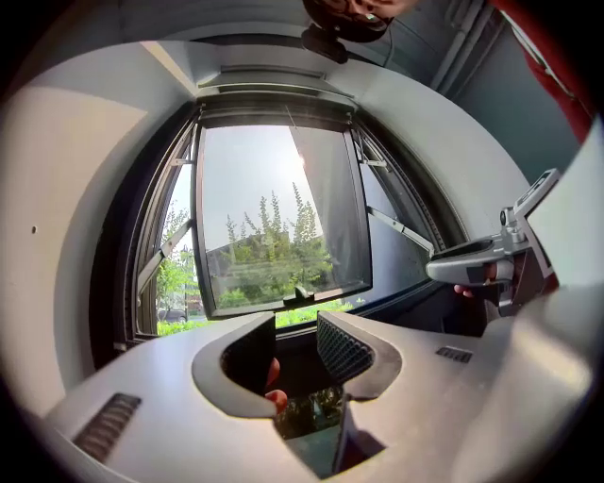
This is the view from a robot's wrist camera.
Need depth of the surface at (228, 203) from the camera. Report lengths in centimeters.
47.2 cm
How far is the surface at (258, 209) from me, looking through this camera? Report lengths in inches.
19.8 in
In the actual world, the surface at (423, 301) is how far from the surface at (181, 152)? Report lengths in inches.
28.6 in
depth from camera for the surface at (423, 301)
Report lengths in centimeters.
21.2 cm
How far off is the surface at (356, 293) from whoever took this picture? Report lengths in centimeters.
56.3 cm
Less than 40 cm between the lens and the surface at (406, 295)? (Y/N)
Y
